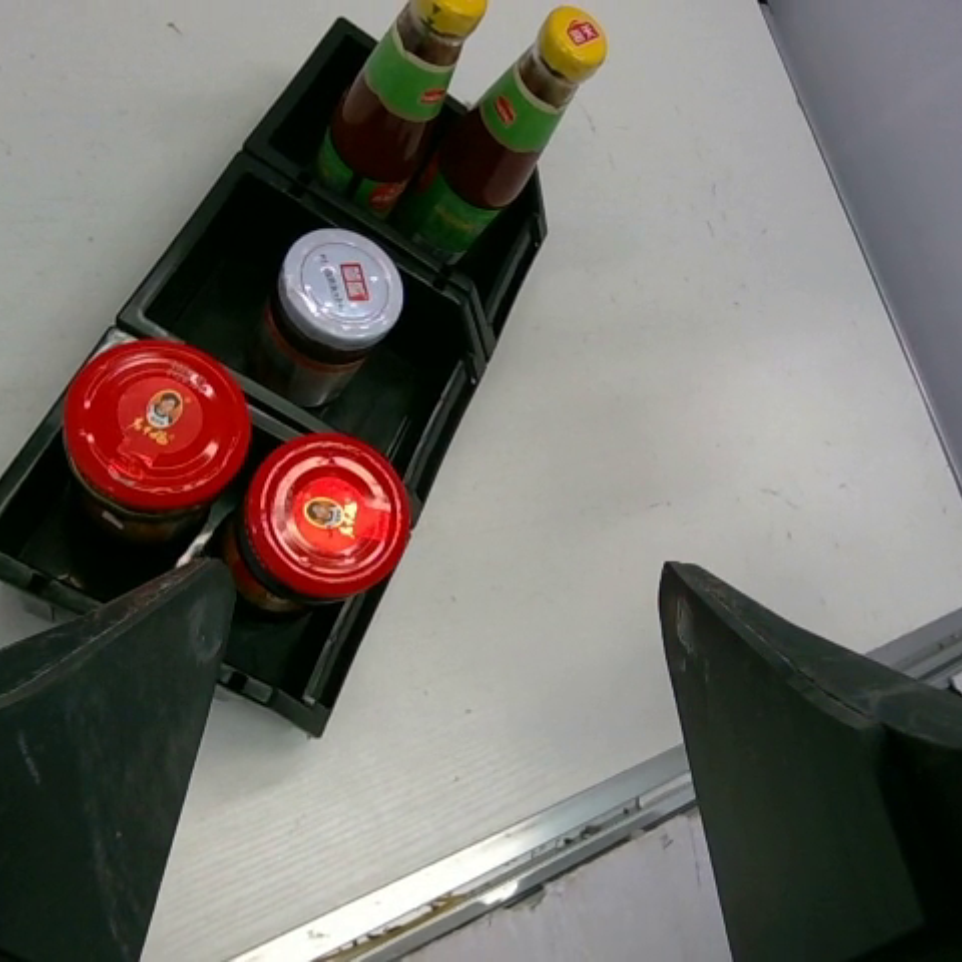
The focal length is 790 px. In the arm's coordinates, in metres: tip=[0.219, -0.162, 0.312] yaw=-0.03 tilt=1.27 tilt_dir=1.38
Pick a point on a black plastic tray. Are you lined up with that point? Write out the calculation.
Black plastic tray: at (29, 536)
Spot straight below the gripper: (200, 696)
Gap right in the image ≈ -0.089 m
Gap up in the image ≈ 0.068 m
Image right, in the arm's axes = (cos(yaw), sin(yaw)) = (cos(-0.03), sin(-0.03)) = (1.000, -0.030)
Image up, in the arm's axes = (-sin(yaw), cos(yaw)) = (0.030, 1.000)
Move = gap right × image right + gap up × image up = -0.089 × (1.000, -0.030) + 0.068 × (0.030, 1.000) = (-0.087, 0.071) m
Target = tip + move = (0.219, -0.162) + (-0.087, 0.071) = (0.132, -0.091) m
Distance to move = √((-0.087)² + 0.071²) = 0.112 m
Lined up (within 0.02 m)? 0.112 ≥ 0.02, so no
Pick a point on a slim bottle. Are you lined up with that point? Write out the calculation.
Slim bottle: at (371, 155)
Spot straight below the gripper: (200, 696)
Gap right in the image ≈ 0.039 m
Gap up in the image ≈ 0.266 m
Image right, in the arm's axes = (cos(yaw), sin(yaw)) = (cos(-0.03), sin(-0.03)) = (1.000, -0.030)
Image up, in the arm's axes = (-sin(yaw), cos(yaw)) = (0.030, 1.000)
Move = gap right × image right + gap up × image up = 0.039 × (1.000, -0.030) + 0.266 × (0.030, 1.000) = (0.047, 0.265) m
Target = tip + move = (0.219, -0.162) + (0.047, 0.265) = (0.266, 0.103) m
Distance to move = √(0.047² + 0.265²) = 0.269 m
Lined up (within 0.02 m)? 0.269 ≥ 0.02, so no
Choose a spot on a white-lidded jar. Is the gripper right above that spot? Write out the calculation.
White-lidded jar: at (335, 301)
Spot straight below the gripper: (200, 696)
Gap right in the image ≈ 0.027 m
Gap up in the image ≈ 0.177 m
Image right, in the arm's axes = (cos(yaw), sin(yaw)) = (cos(-0.03), sin(-0.03)) = (1.000, -0.030)
Image up, in the arm's axes = (-sin(yaw), cos(yaw)) = (0.030, 1.000)
Move = gap right × image right + gap up × image up = 0.027 × (1.000, -0.030) + 0.177 × (0.030, 1.000) = (0.032, 0.176) m
Target = tip + move = (0.219, -0.162) + (0.032, 0.176) = (0.251, 0.014) m
Distance to move = √(0.032² + 0.176²) = 0.179 m
Lined up (within 0.02 m)? 0.179 ≥ 0.02, so no
